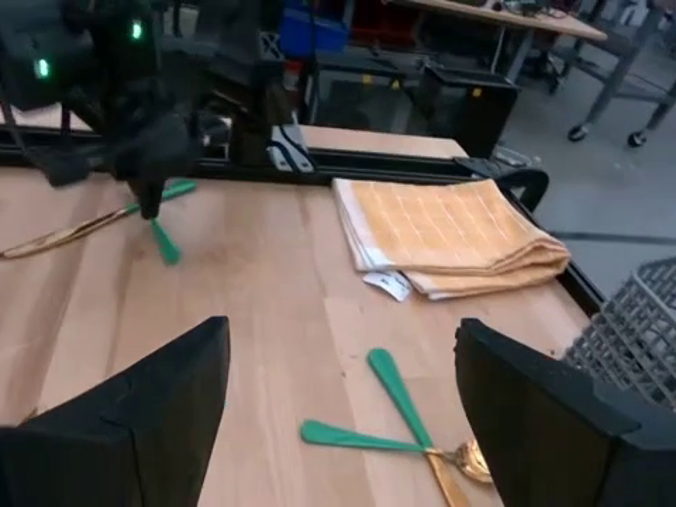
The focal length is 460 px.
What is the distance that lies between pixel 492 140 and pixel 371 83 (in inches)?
28.49

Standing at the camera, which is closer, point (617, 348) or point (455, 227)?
point (617, 348)

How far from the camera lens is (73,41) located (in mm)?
318

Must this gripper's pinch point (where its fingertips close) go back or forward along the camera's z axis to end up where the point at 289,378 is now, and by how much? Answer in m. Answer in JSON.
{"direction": "forward", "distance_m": 0.271}

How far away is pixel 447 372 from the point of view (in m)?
0.424

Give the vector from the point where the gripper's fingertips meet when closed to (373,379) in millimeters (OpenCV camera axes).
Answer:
(29, 91, 290)

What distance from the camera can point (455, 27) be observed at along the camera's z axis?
2.926m

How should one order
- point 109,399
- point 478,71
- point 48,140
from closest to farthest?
point 109,399 < point 48,140 < point 478,71

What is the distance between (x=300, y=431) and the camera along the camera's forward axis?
13.58 inches

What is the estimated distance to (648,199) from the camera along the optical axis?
112.17 inches

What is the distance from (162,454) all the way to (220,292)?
383 mm

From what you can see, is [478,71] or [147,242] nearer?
[147,242]

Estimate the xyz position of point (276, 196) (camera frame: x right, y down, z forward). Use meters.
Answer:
(-0.080, -0.073, 0.583)

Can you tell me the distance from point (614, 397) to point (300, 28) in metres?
2.495

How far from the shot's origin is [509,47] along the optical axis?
2.963 m

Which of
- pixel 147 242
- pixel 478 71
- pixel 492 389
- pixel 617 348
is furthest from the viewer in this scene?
pixel 478 71

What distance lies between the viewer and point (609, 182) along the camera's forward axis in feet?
9.583

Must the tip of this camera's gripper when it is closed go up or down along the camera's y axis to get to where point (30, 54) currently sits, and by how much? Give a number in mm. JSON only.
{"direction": "up", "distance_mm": 158}

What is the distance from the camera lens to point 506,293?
53.4cm

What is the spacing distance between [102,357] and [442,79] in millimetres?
2159

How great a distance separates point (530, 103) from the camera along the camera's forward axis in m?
3.813

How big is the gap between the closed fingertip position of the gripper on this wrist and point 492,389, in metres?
0.035

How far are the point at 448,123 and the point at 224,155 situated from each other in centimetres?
192.5

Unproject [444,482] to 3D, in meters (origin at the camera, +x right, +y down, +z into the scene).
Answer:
(0.078, 0.169, 0.339)

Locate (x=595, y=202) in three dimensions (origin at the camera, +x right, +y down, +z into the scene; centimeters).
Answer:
(143.7, -28.9, 267.5)

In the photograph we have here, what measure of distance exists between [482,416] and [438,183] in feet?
1.951

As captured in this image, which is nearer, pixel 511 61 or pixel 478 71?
pixel 478 71
